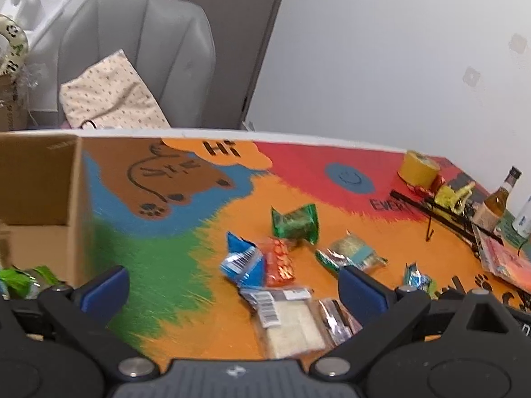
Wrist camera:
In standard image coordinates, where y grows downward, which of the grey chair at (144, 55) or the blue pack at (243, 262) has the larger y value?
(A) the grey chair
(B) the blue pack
B
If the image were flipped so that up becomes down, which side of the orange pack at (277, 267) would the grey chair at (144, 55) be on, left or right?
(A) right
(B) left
B
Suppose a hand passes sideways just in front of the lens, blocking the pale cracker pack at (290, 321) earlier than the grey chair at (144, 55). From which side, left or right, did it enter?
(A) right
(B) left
A
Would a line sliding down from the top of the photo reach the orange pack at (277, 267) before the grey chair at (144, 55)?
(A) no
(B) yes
A
